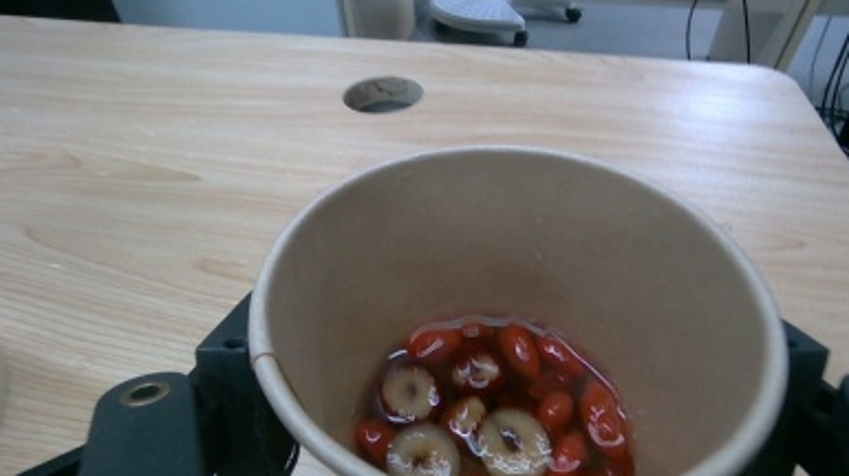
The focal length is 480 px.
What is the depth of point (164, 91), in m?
0.31
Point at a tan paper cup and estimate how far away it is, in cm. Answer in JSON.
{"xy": [492, 230], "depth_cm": 11.9}
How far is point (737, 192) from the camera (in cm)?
22.0
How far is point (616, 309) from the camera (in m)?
0.11
